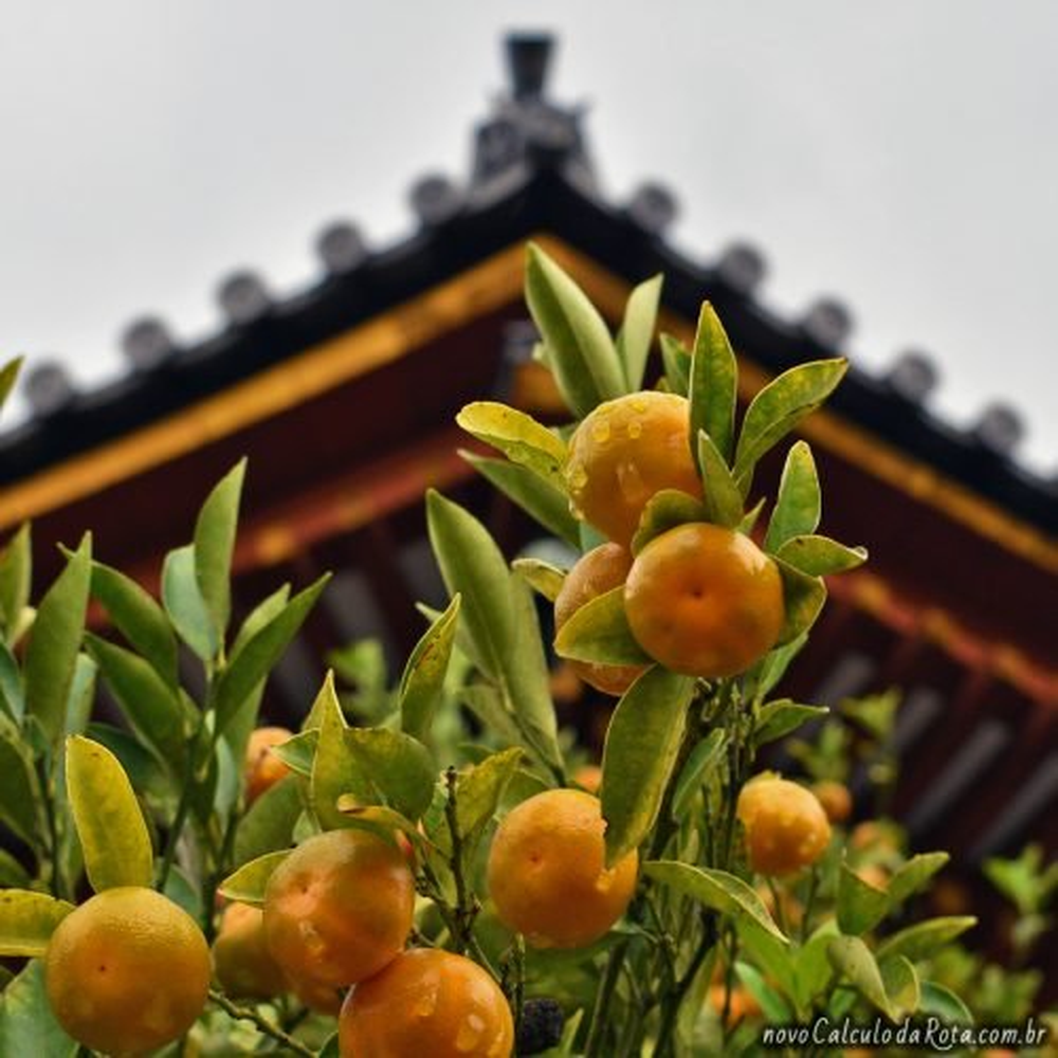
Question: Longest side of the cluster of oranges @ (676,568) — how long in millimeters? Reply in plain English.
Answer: A ruler laid along the cluster of oranges @ (676,568) would read about 73 mm.

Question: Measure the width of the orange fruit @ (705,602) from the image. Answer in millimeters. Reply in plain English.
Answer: The physical width of the orange fruit @ (705,602) comes out to 39 mm.

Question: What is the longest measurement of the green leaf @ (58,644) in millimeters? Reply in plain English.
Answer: Lengthwise, the green leaf @ (58,644) comes in at around 61 mm.

